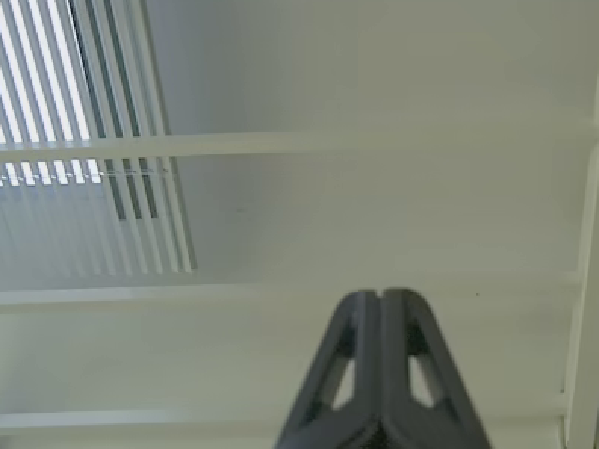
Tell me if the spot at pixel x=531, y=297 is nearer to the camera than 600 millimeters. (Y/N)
N

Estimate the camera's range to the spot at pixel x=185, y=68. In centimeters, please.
105 centimeters

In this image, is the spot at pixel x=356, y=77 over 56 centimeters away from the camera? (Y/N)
Y

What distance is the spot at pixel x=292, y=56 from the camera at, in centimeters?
103 centimeters

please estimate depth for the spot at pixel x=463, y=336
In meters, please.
1.04 meters

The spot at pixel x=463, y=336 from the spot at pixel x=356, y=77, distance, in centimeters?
40 centimeters

